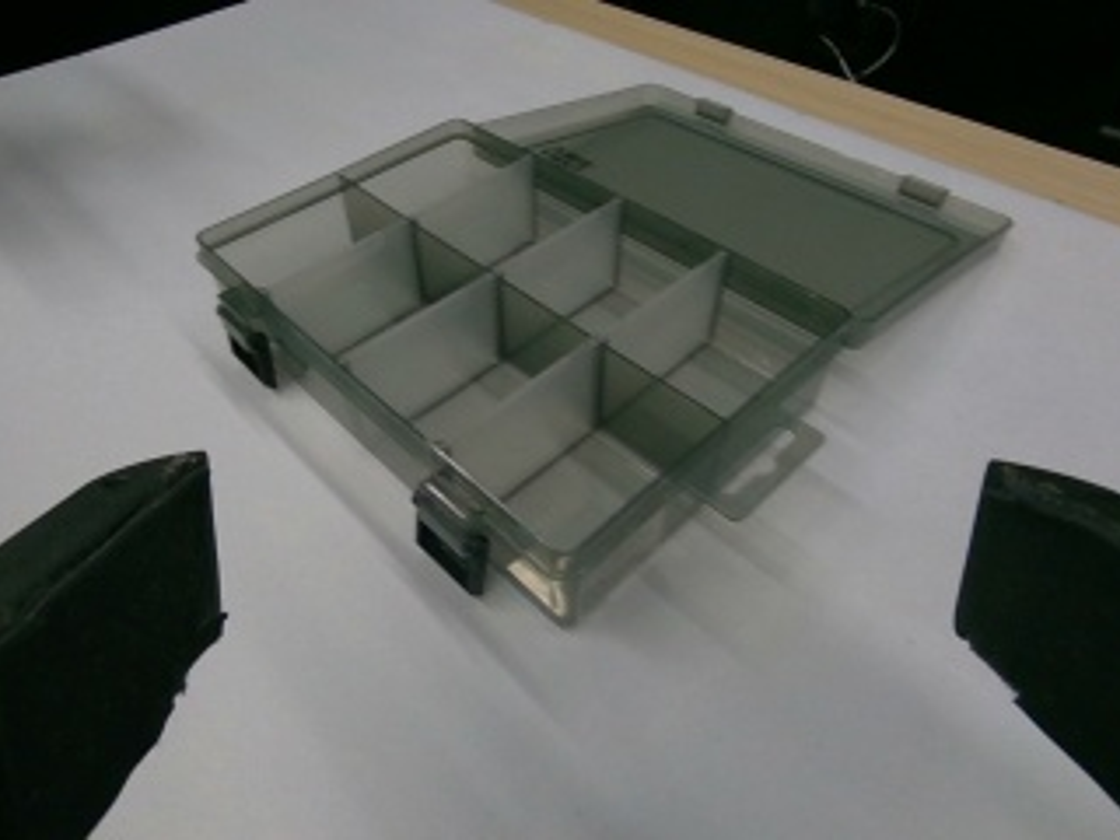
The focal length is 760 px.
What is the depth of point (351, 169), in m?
0.310
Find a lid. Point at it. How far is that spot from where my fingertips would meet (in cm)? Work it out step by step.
Where the fingertips would meet: pixel (570, 464), depth ≈ 11.2 cm
Lid: pixel (841, 225), depth ≈ 33.3 cm
Forward = object depth − fingertip depth = 33.3 − 11.2 = 22.1 cm
Right of the fingertips ≈ 13.7 cm
Down from the fingertips ≈ -9.2 cm
Total distance = √(forward² + right² + down²) = √(22.1² + 13.7² + (-9.2)²) = 27.6 cm
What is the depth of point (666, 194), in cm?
35.5
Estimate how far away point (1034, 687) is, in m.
0.075
